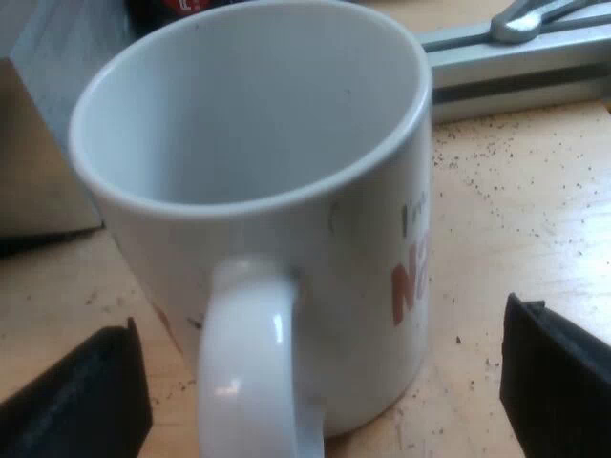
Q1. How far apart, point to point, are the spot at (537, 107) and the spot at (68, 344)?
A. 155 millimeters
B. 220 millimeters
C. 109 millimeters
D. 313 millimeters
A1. B

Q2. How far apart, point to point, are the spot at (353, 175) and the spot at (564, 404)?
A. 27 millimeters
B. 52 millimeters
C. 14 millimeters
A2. B

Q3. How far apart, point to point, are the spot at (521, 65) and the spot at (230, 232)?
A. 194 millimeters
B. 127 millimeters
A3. A

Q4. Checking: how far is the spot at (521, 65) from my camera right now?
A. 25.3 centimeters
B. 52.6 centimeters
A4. A

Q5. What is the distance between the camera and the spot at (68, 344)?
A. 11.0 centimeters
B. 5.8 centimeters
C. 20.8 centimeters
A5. C

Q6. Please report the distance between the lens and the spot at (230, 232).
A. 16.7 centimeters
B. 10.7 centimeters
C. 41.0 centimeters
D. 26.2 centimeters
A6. B

